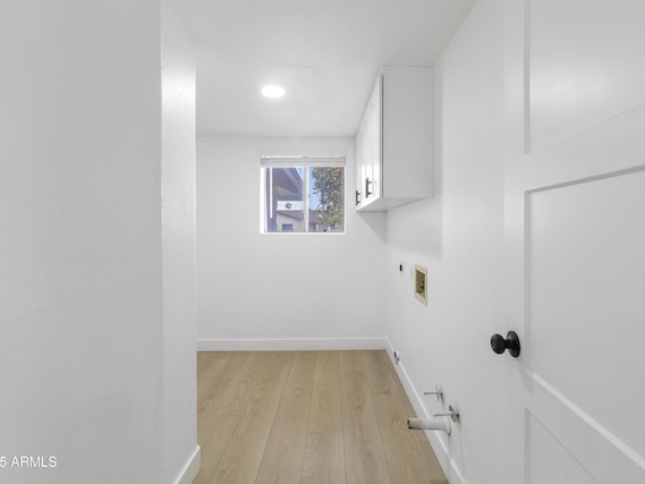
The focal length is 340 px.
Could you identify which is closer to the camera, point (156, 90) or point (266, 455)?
point (156, 90)

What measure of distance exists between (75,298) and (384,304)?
3.11 metres

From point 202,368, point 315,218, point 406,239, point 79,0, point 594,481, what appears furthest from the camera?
point 315,218

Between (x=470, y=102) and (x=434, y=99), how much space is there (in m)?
0.56

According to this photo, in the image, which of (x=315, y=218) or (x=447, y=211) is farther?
(x=315, y=218)

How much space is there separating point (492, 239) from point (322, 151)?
2.60m

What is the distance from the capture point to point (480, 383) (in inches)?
52.9

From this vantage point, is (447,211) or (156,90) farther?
(447,211)

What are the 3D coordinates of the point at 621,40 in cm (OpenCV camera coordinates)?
(50, -34, 54)

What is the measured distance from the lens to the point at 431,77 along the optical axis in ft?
6.52

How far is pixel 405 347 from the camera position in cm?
268

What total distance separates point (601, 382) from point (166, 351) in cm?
153

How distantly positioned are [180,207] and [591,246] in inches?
62.4

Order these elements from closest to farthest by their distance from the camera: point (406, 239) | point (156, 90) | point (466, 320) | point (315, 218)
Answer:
point (156, 90)
point (466, 320)
point (406, 239)
point (315, 218)

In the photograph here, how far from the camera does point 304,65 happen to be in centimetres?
202

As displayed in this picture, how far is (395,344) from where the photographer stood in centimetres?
309

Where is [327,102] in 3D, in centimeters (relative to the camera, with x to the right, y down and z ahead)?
(4, -108, 261)

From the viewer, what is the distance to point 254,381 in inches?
114

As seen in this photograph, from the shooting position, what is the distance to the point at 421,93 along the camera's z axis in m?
1.99

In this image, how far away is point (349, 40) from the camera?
5.70 ft

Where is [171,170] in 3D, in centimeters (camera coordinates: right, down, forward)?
(-68, -33, 156)

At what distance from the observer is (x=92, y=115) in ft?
2.69

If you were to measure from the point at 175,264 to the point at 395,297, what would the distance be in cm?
205
